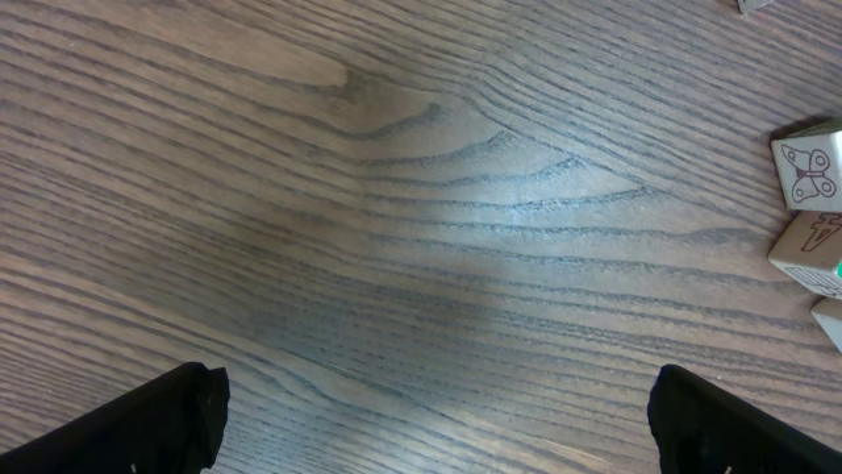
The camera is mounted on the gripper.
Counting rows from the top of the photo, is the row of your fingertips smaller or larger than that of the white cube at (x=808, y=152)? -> larger
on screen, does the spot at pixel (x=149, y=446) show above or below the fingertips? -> below
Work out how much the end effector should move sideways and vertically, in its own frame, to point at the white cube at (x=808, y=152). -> right by 14.8 cm, up by 3.1 cm
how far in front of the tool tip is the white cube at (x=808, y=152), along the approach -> 9.0 cm
